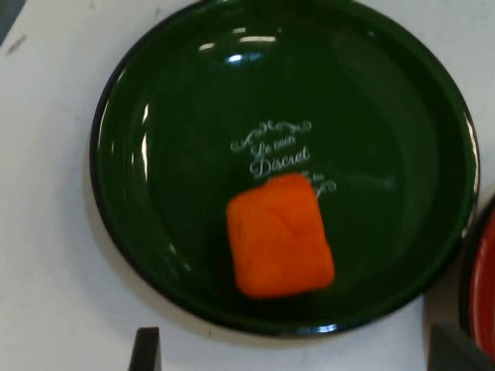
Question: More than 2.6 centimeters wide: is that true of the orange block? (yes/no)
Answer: yes

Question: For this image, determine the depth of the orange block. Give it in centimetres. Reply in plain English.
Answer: It's 31.0 centimeters away.

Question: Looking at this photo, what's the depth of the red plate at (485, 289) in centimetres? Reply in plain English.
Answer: That's 31.3 centimeters.

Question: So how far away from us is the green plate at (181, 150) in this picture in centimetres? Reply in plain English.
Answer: Approximately 38.7 centimeters.

